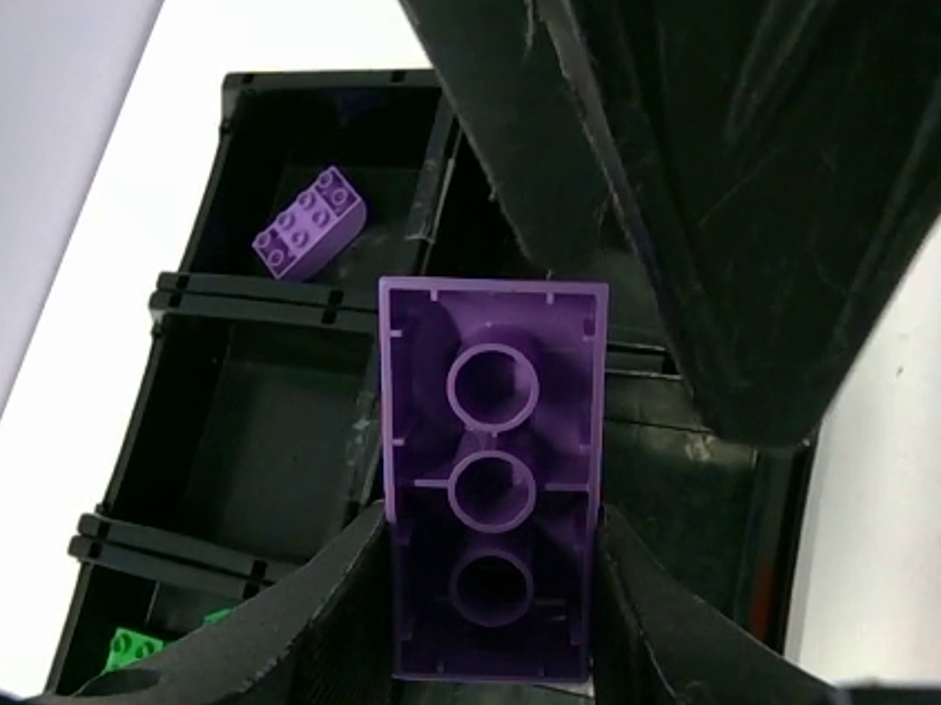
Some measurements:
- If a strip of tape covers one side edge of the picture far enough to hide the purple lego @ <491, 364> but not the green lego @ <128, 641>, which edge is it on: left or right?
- right
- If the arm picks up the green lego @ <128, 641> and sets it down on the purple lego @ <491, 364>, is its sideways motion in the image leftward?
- no
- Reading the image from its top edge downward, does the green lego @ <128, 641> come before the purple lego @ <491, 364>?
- no
